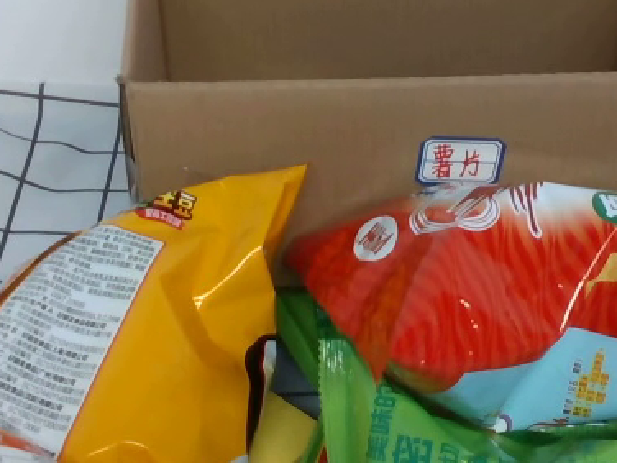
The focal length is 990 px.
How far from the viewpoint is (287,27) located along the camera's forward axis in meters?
0.622

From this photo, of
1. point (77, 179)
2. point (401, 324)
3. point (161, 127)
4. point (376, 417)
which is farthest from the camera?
point (77, 179)

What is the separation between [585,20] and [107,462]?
436mm

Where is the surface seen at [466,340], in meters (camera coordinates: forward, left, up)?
(0.313, -0.051, -0.035)

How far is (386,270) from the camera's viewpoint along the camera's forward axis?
35.1 cm

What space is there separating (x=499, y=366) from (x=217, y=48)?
366mm

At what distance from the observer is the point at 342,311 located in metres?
0.359

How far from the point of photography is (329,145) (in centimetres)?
42.5

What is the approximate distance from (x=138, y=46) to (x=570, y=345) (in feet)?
0.765

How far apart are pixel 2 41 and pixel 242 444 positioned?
1.205ft

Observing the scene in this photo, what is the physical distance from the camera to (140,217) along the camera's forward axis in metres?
0.398

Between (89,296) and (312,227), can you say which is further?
(312,227)

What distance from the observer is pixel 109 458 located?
33.8 cm

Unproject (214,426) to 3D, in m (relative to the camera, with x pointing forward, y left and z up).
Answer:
(0.368, 0.035, -0.072)

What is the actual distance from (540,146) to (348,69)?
23.1 centimetres

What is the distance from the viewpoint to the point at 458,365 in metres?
0.312

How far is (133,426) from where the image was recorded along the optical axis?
34.7 cm

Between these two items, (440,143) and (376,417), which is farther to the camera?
(440,143)

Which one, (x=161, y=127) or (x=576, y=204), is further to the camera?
(x=161, y=127)

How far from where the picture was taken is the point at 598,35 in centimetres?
63.7

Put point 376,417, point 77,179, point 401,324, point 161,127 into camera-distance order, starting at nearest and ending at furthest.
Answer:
point 401,324, point 376,417, point 161,127, point 77,179

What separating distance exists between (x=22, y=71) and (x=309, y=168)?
0.978 ft

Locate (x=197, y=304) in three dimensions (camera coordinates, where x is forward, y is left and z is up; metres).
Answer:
(0.390, 0.043, -0.029)
